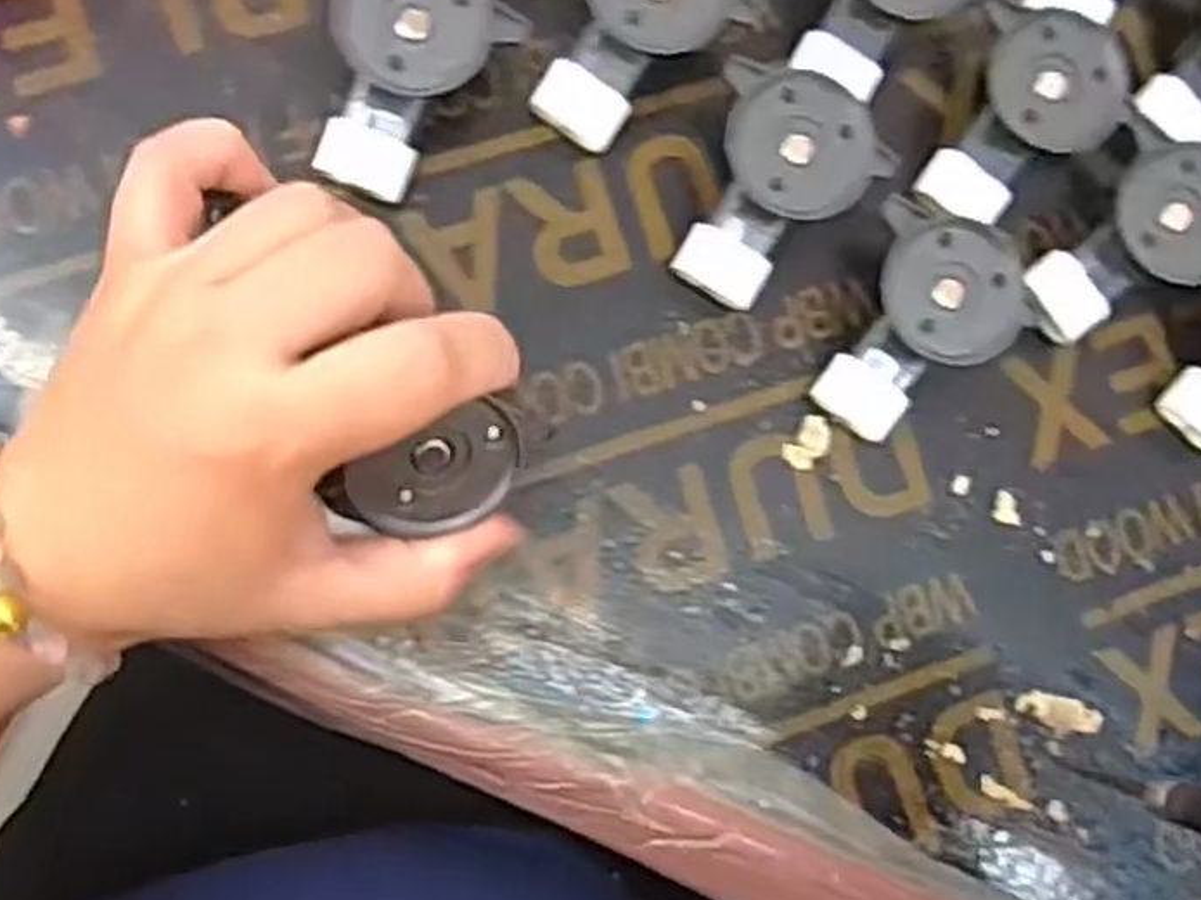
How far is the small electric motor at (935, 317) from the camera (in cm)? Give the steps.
Endpoints: (1001, 230), (854, 436)
Actual size ≈ 7.8 cm
Apparent size = √((1001 - 854)² + (436 - 230)²) = 253 px
Focal length ≈ 1150 px
Distance from the camera = focal length · actual size / apparent size = 1150 · 7.8 / 253 = 35.5 cm
